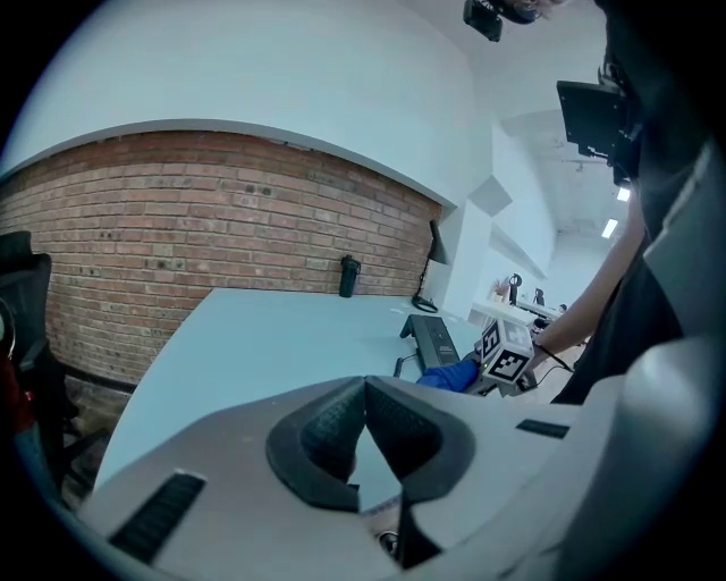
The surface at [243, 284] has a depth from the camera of 67.5 cm.
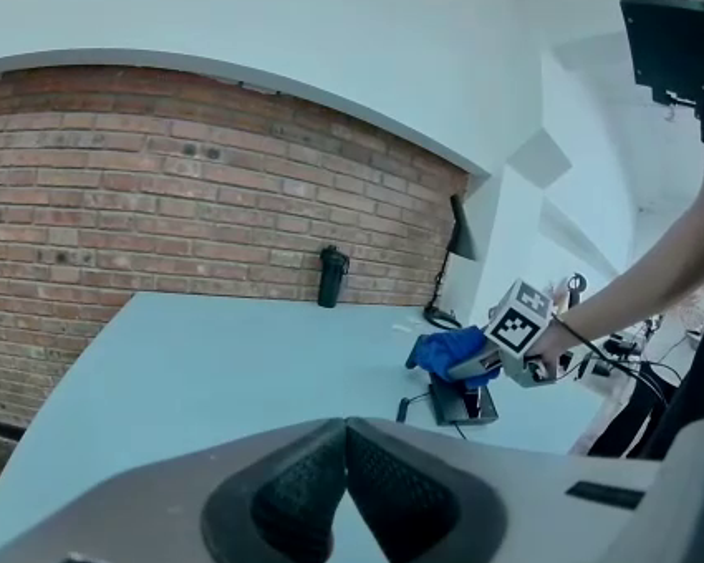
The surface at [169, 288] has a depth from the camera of 66.4 cm.
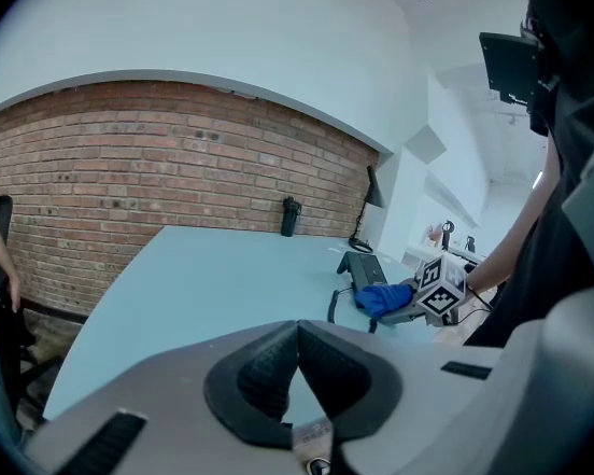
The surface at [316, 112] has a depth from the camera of 66.5 cm.
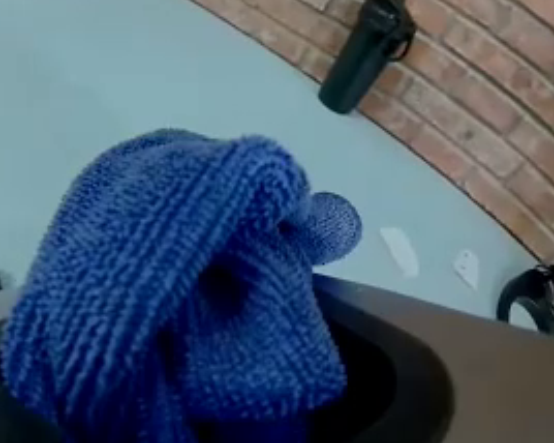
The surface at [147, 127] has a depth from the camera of 32.0 cm.
